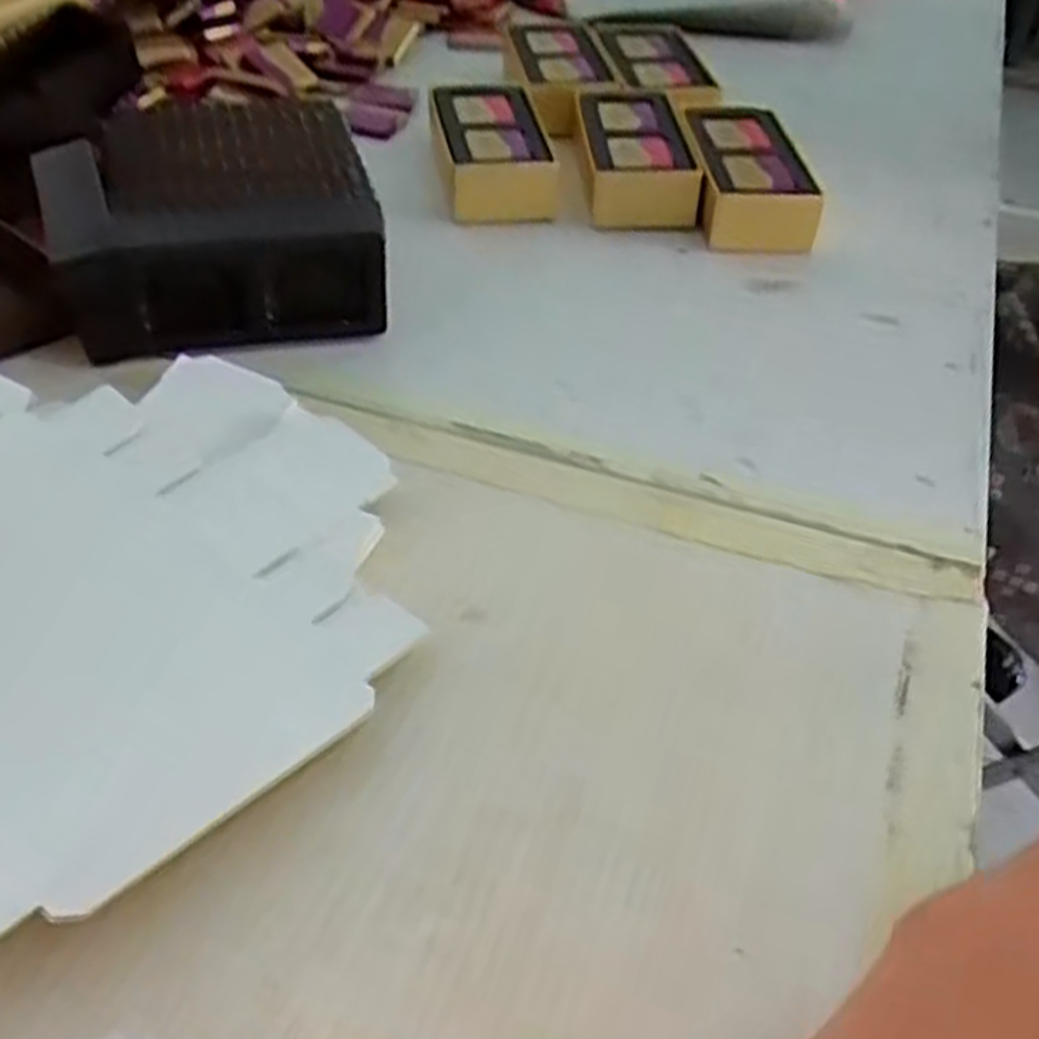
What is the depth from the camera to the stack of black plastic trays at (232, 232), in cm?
48.3
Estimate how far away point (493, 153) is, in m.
0.579
